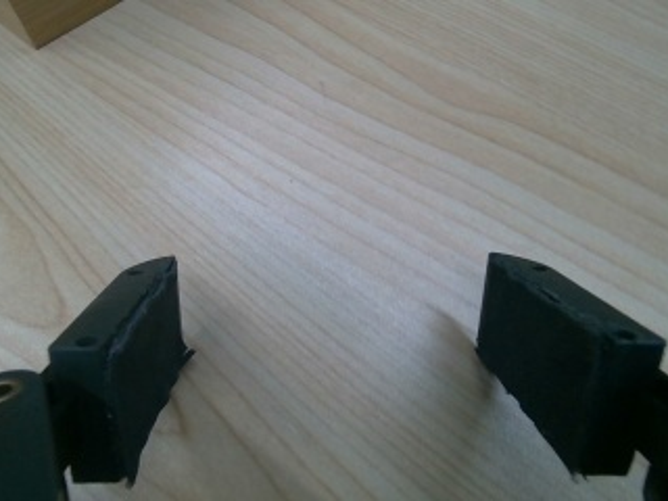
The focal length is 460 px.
The camera sees the surface at (55, 389) at a depth of 5.7cm.
From the look of it, the surface at (90, 59) is 14.2cm from the camera.
The image puts the surface at (535, 464) at a depth of 9.9cm.
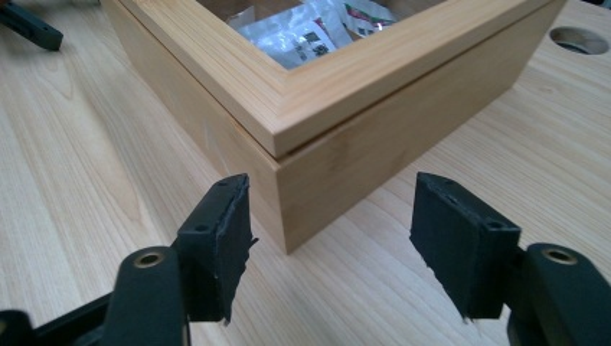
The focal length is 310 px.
The camera sees the box seen at (375, 137) at a depth of 14.4cm.
From the look of it, the surface at (453, 123) is 20.9cm from the camera.
The image puts the surface at (212, 198) at a depth of 8.3cm.
